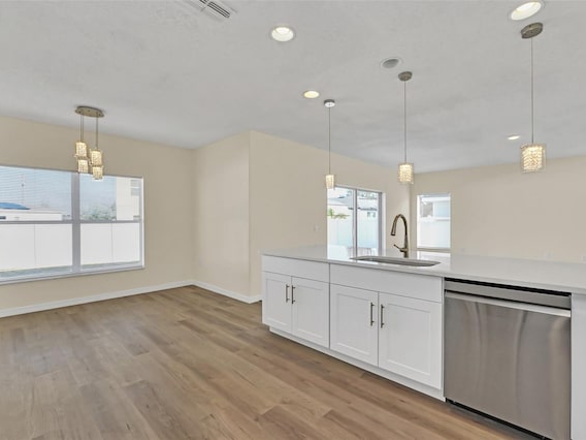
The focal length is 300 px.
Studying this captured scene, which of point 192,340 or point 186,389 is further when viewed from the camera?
point 192,340

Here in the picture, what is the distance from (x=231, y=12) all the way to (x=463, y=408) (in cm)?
307

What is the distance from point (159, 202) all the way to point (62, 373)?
3.27 metres

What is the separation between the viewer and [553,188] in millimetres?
6384

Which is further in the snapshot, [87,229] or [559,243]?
[559,243]

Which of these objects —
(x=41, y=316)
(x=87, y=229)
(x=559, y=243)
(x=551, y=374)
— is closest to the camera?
(x=551, y=374)

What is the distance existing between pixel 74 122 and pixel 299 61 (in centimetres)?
342

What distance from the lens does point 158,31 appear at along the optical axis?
2252 mm

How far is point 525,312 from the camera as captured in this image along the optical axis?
5.68 feet

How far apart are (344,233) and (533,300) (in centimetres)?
485

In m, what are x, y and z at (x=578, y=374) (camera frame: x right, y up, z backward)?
(1.51, -0.82, -1.58)

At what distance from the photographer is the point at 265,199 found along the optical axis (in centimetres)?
478

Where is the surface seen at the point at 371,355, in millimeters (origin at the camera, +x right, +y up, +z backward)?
(623, -1070, -2382)

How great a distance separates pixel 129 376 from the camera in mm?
2475

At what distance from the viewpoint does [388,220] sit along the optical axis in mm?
7720

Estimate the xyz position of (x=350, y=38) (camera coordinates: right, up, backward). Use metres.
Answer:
(0.44, 1.39, -2.32)

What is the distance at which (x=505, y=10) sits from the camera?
2.00 m

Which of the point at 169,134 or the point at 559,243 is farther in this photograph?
the point at 559,243

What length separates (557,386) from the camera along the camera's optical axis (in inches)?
64.7

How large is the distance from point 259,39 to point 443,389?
286cm

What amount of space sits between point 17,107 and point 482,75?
202 inches

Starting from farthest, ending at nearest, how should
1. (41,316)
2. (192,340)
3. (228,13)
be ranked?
(41,316) → (192,340) → (228,13)

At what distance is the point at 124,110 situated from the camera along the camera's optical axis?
12.2ft
